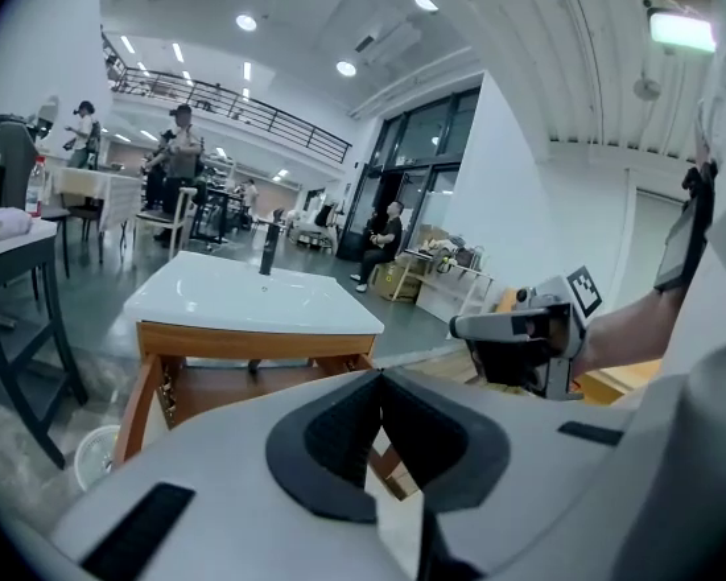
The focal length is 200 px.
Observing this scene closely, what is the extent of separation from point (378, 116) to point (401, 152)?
5.621ft

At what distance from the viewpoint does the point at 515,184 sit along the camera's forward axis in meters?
1.873

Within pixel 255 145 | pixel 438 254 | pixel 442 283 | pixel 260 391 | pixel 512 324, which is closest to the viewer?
pixel 512 324

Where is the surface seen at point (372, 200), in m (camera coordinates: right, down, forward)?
(0.217, -2.133, 4.426)

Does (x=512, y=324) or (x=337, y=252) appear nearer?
(x=512, y=324)

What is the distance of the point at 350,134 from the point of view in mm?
5115

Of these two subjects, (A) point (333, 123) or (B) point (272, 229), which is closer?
(B) point (272, 229)

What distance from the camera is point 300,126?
4.466m

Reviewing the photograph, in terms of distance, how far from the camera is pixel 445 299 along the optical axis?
244.9 centimetres

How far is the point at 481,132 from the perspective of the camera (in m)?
2.202

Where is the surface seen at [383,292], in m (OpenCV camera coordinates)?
(0.275, 0.028, 2.686)

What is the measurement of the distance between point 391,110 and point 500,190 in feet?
13.647

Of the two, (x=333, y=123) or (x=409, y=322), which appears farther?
(x=333, y=123)

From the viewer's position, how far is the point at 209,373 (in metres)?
0.580

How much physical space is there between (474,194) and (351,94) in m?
4.987

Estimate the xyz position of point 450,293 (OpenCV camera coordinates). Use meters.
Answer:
(1.027, 0.049, 2.224)

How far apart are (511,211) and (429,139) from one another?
8.930 feet

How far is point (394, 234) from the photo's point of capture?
8.605ft

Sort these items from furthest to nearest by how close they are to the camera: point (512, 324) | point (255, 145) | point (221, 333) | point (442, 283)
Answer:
point (255, 145) → point (442, 283) → point (221, 333) → point (512, 324)

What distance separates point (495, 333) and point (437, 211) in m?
3.598

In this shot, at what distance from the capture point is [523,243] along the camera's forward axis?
1833 mm

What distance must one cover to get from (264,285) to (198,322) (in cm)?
26.7

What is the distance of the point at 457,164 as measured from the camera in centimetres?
287.6
